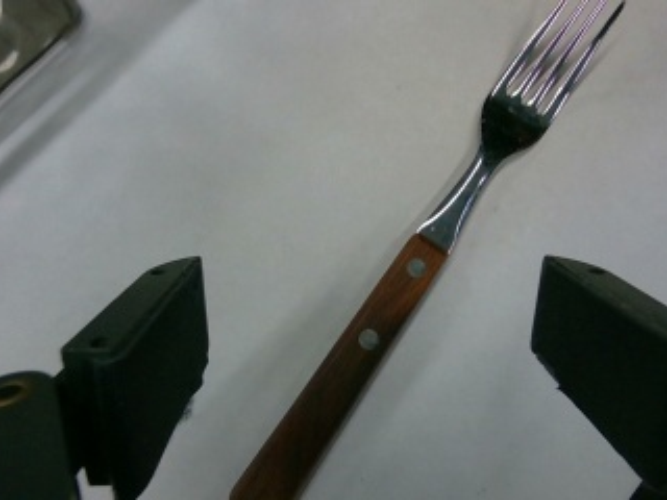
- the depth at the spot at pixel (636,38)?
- ~17.1 cm
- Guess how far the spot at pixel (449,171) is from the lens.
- ~15.9 cm
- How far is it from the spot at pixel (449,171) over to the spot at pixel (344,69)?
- ~5.4 cm
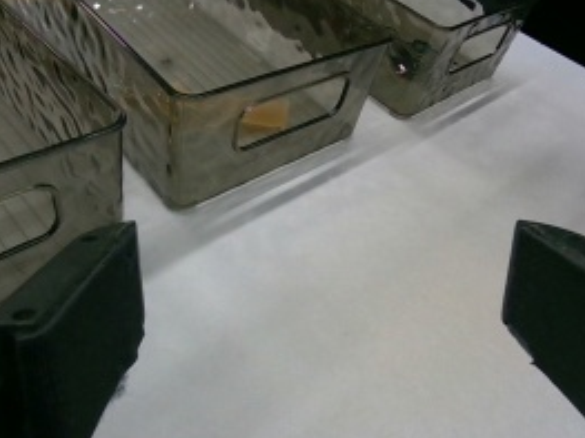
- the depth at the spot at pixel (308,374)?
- ~21.7 cm
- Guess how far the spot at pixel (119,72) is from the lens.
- ~24.1 cm
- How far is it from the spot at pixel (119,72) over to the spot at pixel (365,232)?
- ~16.0 cm
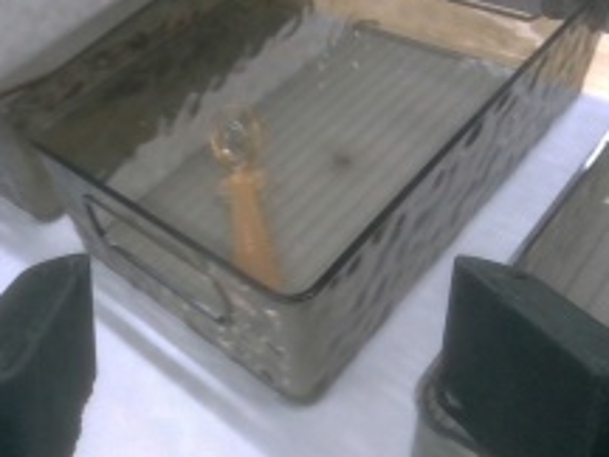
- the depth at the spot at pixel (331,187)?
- ~33.1 cm
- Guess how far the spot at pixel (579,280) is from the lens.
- ~28.5 cm
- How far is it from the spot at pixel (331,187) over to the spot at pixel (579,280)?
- ~12.3 cm
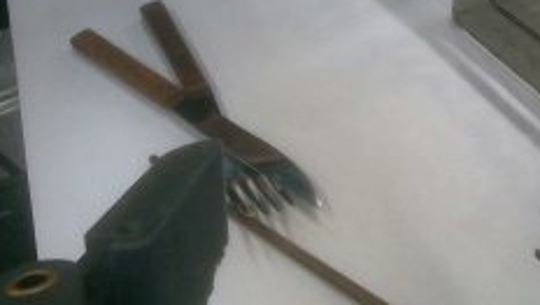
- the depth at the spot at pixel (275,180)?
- ~23.9 cm
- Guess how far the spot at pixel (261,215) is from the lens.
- ~23.1 cm
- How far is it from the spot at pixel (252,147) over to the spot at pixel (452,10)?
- ~14.9 cm
